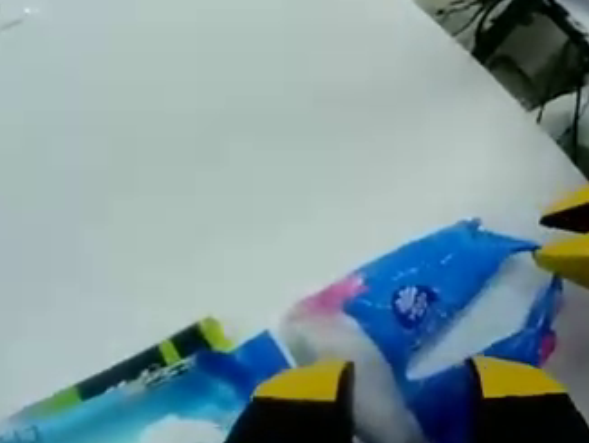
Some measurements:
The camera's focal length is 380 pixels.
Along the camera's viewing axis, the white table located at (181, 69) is 10 inches out.
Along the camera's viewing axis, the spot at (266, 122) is 10 inches out.
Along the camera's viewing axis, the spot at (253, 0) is 12 inches out.
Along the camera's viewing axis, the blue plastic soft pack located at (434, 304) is 5 inches out.
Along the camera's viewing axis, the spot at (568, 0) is 14 inches out.
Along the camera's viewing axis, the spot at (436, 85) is 13 inches out.
